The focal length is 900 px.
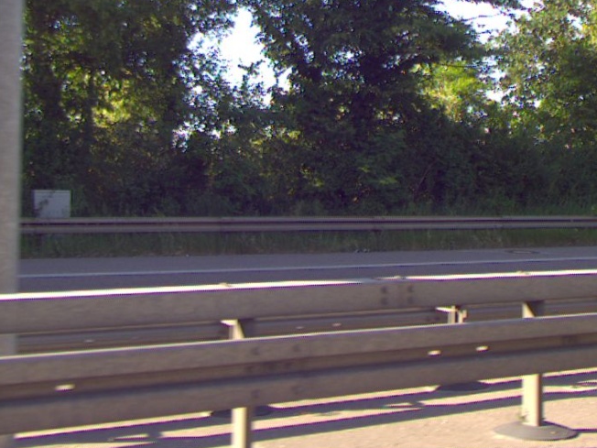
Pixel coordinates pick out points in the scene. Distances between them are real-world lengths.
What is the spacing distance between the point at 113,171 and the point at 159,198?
423 cm

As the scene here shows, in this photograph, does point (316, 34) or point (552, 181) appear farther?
point (552, 181)

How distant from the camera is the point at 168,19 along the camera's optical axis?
80.0 ft

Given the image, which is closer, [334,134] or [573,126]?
[334,134]

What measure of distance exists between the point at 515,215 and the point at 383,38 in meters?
5.85

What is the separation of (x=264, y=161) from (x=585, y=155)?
11.9m

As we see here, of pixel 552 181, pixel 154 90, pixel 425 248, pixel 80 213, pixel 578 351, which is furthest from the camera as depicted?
pixel 552 181

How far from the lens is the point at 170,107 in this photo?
22652 millimetres

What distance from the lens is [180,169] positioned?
22909mm

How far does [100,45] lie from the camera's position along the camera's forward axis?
18.9 meters

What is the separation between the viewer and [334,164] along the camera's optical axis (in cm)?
2498

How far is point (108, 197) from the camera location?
73.5ft

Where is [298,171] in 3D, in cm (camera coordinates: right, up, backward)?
(2, 141, -2520)

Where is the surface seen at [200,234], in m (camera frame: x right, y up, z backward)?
(-2.09, -0.20, -19.20)

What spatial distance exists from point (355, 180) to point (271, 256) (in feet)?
27.3

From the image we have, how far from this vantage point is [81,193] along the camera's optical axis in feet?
70.1

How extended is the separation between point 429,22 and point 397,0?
10.8 feet

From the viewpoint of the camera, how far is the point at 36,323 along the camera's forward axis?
158 inches

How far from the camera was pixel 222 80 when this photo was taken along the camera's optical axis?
23.0 m

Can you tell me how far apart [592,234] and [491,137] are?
594cm

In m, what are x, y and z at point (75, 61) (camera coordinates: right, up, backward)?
(-5.58, 3.91, -22.33)

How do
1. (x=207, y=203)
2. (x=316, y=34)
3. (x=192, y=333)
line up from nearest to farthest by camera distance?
(x=192, y=333)
(x=207, y=203)
(x=316, y=34)

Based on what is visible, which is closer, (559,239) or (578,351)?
(578,351)
